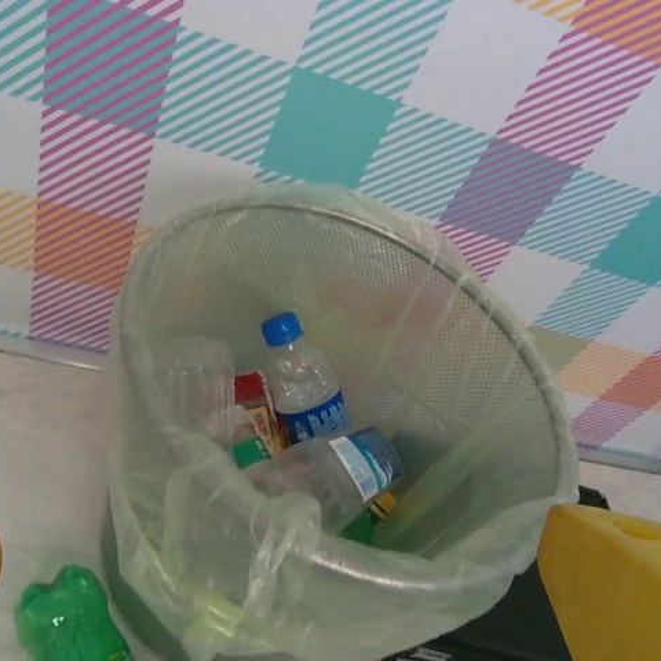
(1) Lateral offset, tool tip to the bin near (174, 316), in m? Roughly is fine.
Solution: Probably 0.06 metres to the left.
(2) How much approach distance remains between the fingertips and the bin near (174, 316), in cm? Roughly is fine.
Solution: About 26 centimetres.
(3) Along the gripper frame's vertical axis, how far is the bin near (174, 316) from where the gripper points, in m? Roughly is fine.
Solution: It's 0.07 metres down in the gripper's frame.
